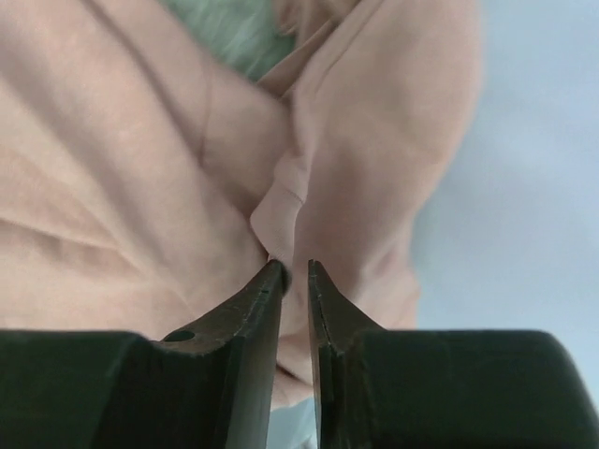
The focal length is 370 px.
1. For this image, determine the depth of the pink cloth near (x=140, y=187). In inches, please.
About 5.0 inches.
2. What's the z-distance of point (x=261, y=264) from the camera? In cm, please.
About 16.9 centimetres.
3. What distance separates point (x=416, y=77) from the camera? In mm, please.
About 141 millimetres.
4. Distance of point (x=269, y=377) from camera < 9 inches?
Yes.
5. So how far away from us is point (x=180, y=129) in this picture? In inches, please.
About 5.2 inches.
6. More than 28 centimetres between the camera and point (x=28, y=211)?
No.
